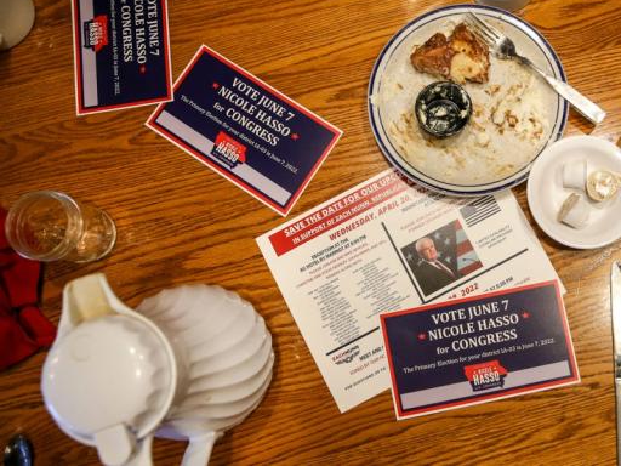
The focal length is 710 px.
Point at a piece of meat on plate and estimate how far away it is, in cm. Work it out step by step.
Location: (454, 56)
Edge pixels: (412, 52), (489, 60)
Apparent size = √((489 − 412)² + (60 − 52)²) = 77 px
True size ≈ 8.6 cm
Distance = focal length × true size / apparent size = 710 × 8.6 / 77 = 79.3 cm
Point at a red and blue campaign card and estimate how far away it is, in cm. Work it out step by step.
Location: (479, 350)
Edge pixels: (389, 367), (569, 333)
Apparent size = √((569 − 389)² + (367 − 333)²) = 183 px
True size ≈ 19.9 cm
Distance = focal length × true size / apparent size = 710 × 19.9 / 183 = 77.2 cm
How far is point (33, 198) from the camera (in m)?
0.790
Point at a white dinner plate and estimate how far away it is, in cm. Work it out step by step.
Location: (427, 29)
Edge pixels: (376, 136), (548, 46)
Apparent size = √((548 − 376)² + (136 − 46)²) = 194 px
True size ≈ 21.8 cm
Distance = focal length × true size / apparent size = 710 × 21.8 / 194 = 79.8 cm
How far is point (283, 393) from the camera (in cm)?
77.3
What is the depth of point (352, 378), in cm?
77.3
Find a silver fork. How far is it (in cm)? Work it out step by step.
Location: (511, 54)
Edge pixels: (466, 17), (603, 119)
Apparent size = √((603 − 466)² + (119 − 17)²) = 171 px
True size ≈ 19.1 cm
Distance = focal length × true size / apparent size = 710 × 19.1 / 171 = 79.3 cm
